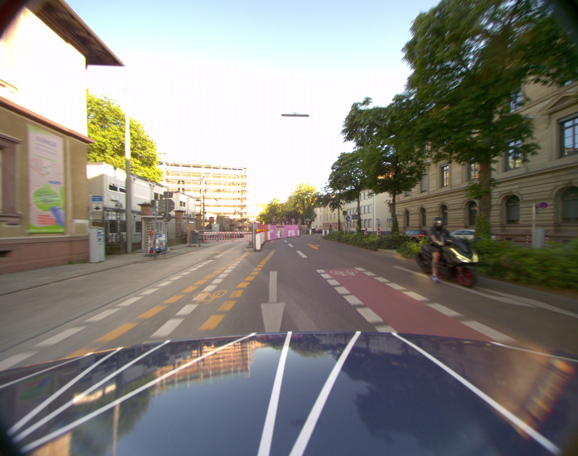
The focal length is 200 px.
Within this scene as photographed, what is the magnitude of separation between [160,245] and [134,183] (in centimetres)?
793

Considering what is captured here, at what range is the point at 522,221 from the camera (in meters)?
16.3

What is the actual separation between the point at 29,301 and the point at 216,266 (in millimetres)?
5233

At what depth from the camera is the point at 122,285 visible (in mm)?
6296

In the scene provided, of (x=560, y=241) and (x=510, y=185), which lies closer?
(x=560, y=241)

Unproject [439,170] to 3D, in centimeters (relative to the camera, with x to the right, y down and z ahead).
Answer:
(1821, -724, 2475)

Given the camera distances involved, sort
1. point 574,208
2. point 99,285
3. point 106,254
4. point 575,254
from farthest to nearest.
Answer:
1. point 574,208
2. point 106,254
3. point 99,285
4. point 575,254

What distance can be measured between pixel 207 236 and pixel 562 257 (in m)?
23.1

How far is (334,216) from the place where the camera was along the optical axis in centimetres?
6773

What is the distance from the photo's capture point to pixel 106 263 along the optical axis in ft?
32.4

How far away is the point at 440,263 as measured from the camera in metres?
5.46

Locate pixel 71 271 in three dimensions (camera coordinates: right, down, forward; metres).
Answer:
(-8.66, 1.64, 8.03)

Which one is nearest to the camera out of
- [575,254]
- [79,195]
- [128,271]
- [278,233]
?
[575,254]

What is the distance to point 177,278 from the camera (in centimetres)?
723

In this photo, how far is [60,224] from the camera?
8582 millimetres

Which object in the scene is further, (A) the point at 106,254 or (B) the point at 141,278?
(A) the point at 106,254

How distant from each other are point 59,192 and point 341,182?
17.7 metres

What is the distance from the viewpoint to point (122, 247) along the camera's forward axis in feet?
39.9

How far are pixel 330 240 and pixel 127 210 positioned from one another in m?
17.9

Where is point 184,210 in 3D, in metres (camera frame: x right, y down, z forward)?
(-12.40, -2.38, 23.93)

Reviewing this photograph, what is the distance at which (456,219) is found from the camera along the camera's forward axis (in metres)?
22.4

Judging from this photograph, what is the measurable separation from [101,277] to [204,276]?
3677 mm

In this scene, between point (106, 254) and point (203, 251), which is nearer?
point (106, 254)
